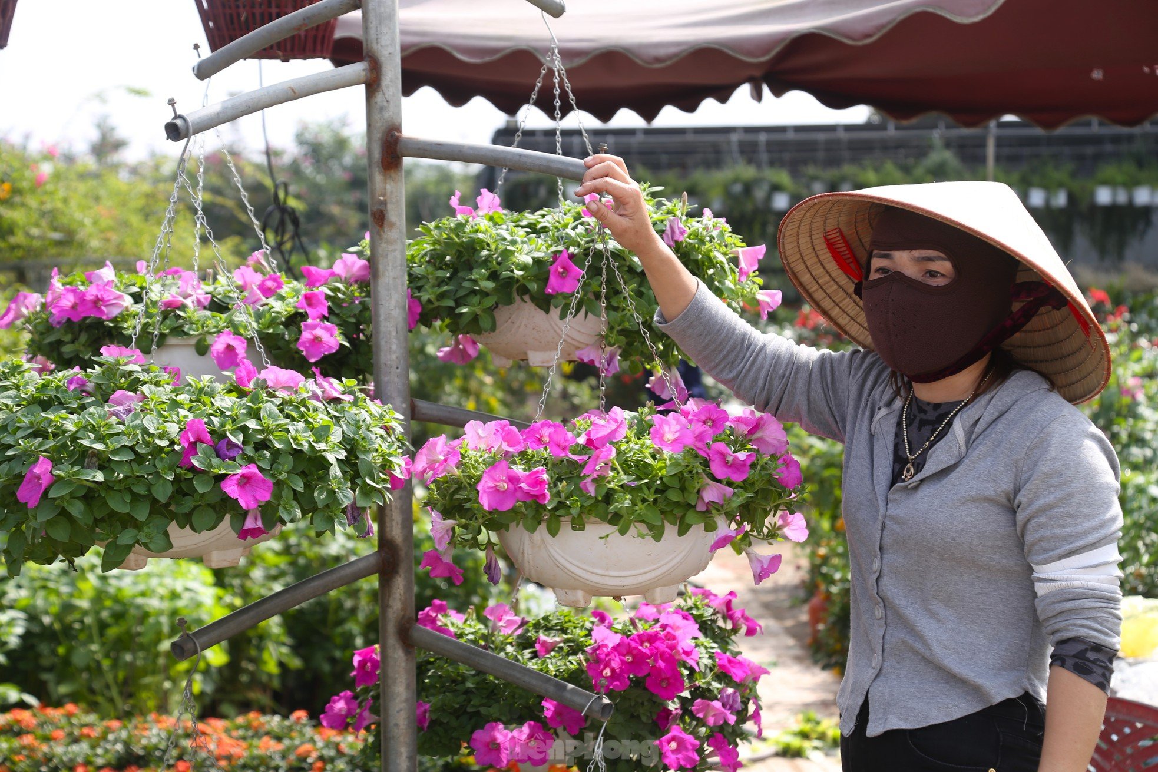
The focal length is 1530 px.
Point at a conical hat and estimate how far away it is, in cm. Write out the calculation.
Position in the image: (975, 214)
Edge pixels: (790, 212), (1105, 337)
Size in the image = sqrt((1105 - 790)^2 + (337 - 212)^2) = 339 px
True size: about 43.0 cm
Depth = focal length * true size / size in the image = 1530 * 43.0 / 339 = 194.1 cm
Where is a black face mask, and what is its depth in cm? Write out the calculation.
Position in the image: (930, 309)
Edge pixels: (932, 219), (939, 378)
Size in the image = sqrt((939 - 932)^2 + (378 - 219)^2) = 159 px
True size: about 19.5 cm
Depth = focal length * true size / size in the image = 1530 * 19.5 / 159 = 187.6 cm
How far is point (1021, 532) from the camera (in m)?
1.797
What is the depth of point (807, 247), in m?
2.145
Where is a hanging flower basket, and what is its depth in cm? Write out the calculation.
Position in the image: (612, 496)
Edge pixels: (427, 506), (799, 485)
Size in the image = sqrt((799 - 427)^2 + (506 - 485)^2) = 373 px
True size: about 45.0 cm
Depth = focal length * true size / size in the image = 1530 * 45.0 / 373 = 184.6 cm
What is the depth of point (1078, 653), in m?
1.731
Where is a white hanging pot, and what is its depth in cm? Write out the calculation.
Position in the image: (607, 560)
Edge pixels: (508, 553), (707, 565)
Size in the image = sqrt((707 - 508)^2 + (565 - 553)^2) = 199 px
True size: about 24.4 cm
Depth = focal length * true size / size in the image = 1530 * 24.4 / 199 = 187.6 cm
